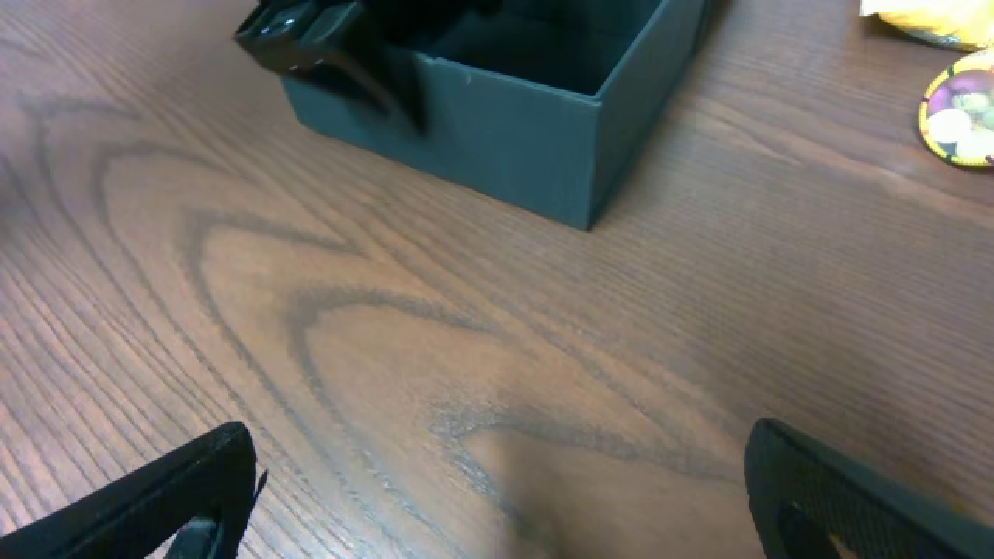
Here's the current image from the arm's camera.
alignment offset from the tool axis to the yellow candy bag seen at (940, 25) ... right 269 mm, then up 84 mm
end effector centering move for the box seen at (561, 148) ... right 30 mm, then up 30 mm
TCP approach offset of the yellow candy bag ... 269 mm
